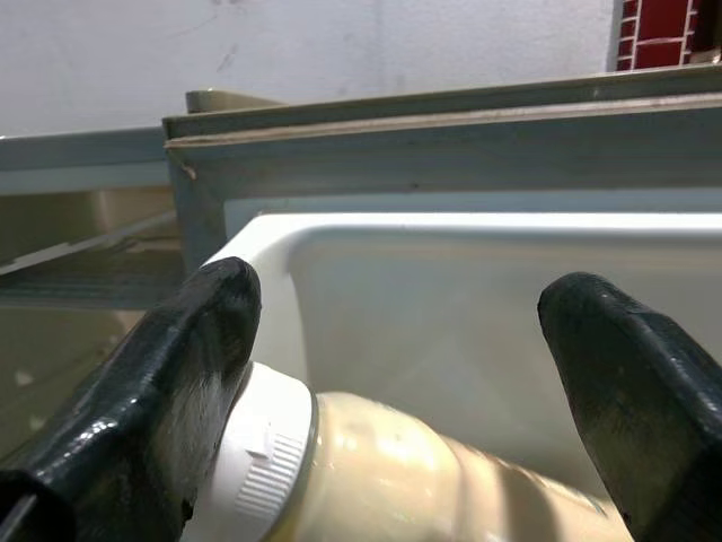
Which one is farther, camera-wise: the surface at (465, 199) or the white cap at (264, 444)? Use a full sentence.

Comparing the surface at (465, 199) with the white cap at (264, 444), the object at greater depth is the surface at (465, 199).

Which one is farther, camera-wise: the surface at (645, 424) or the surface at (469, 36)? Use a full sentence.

Comparing the surface at (645, 424) with the surface at (469, 36), the object at greater depth is the surface at (469, 36).

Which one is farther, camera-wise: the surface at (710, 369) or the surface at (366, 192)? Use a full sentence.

Comparing the surface at (710, 369) with the surface at (366, 192), the object at greater depth is the surface at (366, 192).

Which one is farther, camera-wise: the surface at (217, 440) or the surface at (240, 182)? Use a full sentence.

Comparing the surface at (217, 440) with the surface at (240, 182), the object at greater depth is the surface at (240, 182).

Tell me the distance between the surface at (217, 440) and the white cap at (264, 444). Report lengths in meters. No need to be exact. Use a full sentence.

The real-world distance between the surface at (217, 440) and the white cap at (264, 444) is approximately 0.01 metres.

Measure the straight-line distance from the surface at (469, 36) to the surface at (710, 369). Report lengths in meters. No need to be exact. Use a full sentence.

The distance from the surface at (469, 36) to the surface at (710, 369) is 0.56 metres.

